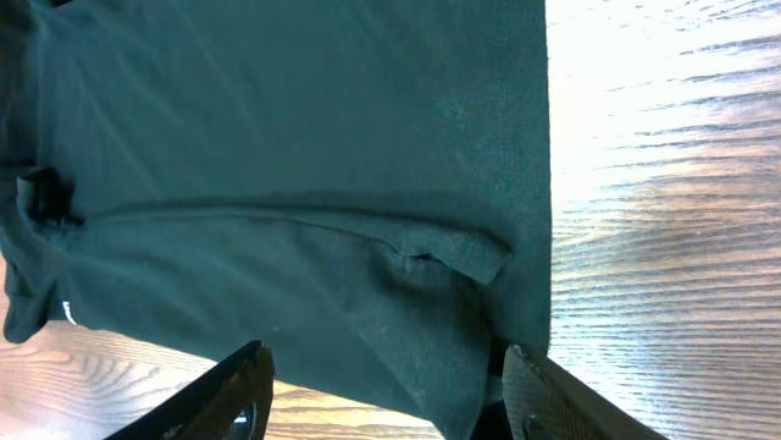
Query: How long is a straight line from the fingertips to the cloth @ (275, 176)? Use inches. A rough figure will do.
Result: 7
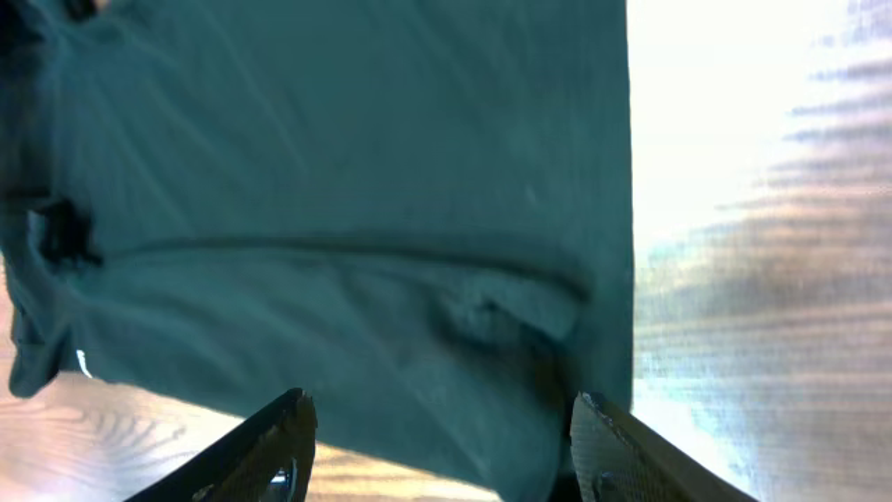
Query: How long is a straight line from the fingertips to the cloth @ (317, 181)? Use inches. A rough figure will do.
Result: 7
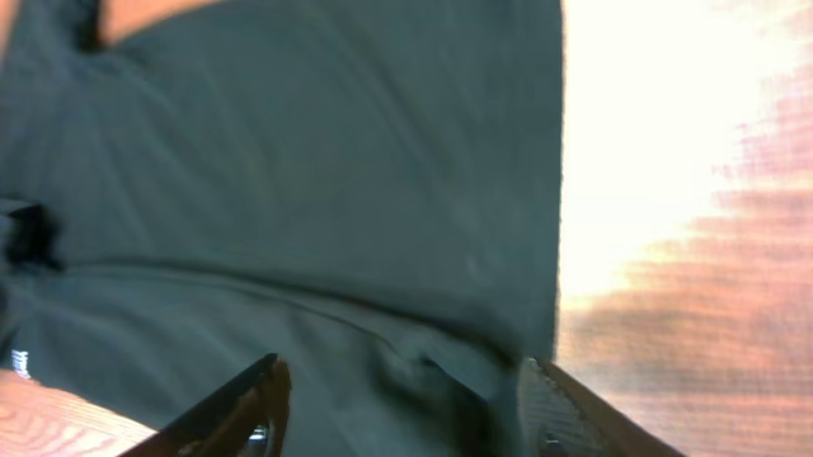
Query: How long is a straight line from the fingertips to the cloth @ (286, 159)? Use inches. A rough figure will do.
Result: 7
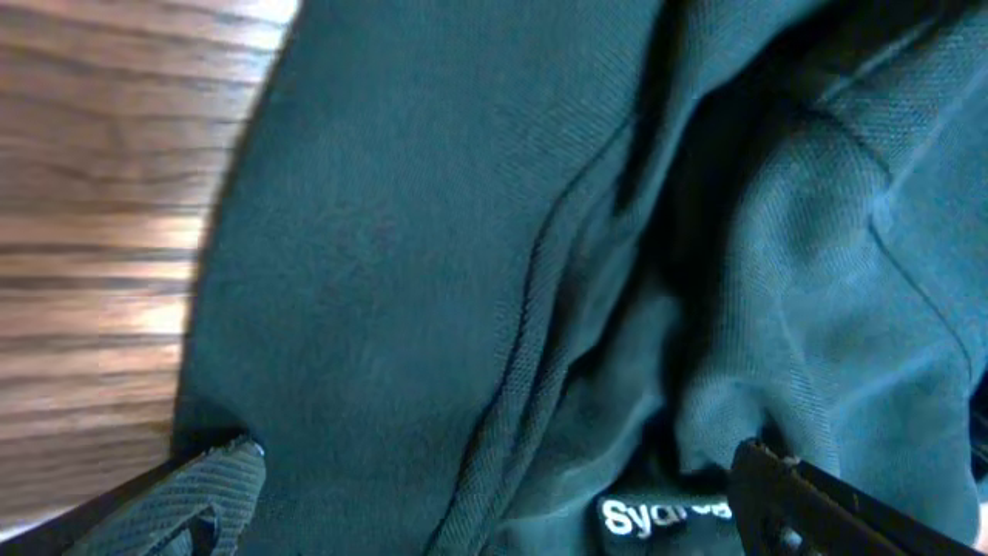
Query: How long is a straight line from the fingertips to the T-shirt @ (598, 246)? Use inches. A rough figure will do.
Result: 2
